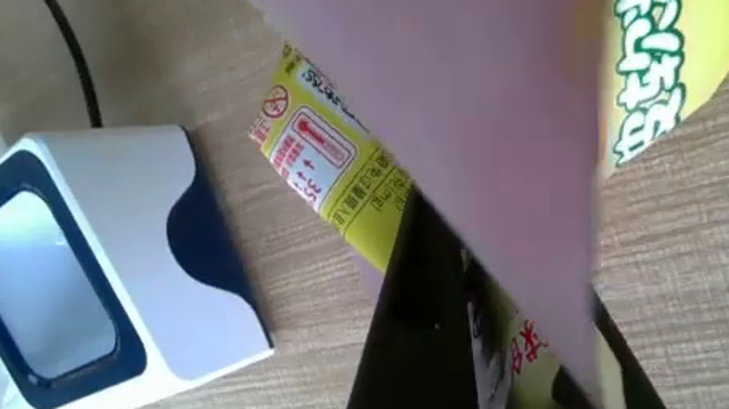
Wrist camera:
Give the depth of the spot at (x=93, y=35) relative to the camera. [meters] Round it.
Somewhere near 0.24 m.
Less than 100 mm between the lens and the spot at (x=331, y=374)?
no
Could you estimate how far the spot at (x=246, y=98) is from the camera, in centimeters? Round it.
I'd say 21 cm.
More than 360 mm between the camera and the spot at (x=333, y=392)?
no
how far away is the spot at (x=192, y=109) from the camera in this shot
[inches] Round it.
The spot at (x=192, y=109) sits about 9 in away.
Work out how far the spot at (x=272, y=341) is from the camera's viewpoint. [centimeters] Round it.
Roughly 22 cm.
